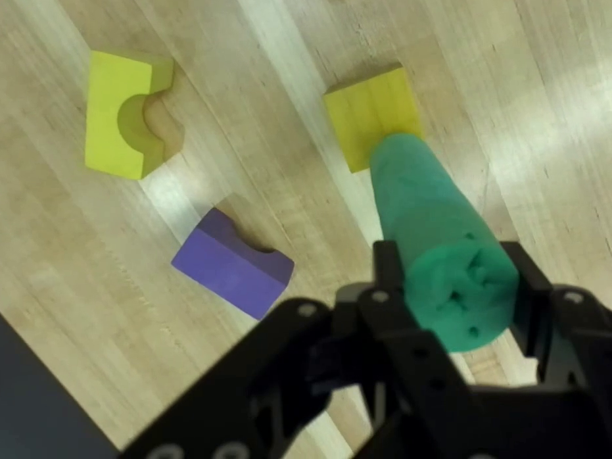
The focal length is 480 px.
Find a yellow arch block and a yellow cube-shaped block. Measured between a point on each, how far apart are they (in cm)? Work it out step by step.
Yellow arch block: at (129, 75), depth ≈ 29.2 cm
Yellow cube-shaped block: at (372, 109), depth ≈ 28.2 cm
Offset in the image plane ≈ 14.8 cm
Depth offset = 29.2 − 28.2 = 1.0 cm
Straight-line distance = √(offset in the image plane² + depth offset²) = √(14.8² + 1.0²) = 14.8 cm
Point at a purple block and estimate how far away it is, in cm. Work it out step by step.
Location: (246, 273)
Opposite edges: (215, 293), (248, 245)
Span in the image = √((248 − 215)² + (293 − 245)²) = 58 px
Real span ≈ 4.0 cm
Distance from the camera = focal length × real span ÷ span in the image = 480 × 4.0 ÷ 58 = 33.1 cm
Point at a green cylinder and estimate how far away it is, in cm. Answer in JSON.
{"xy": [463, 277], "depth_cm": 14.2}
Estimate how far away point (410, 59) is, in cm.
31.9
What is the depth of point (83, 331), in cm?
41.0
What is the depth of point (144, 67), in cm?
29.0
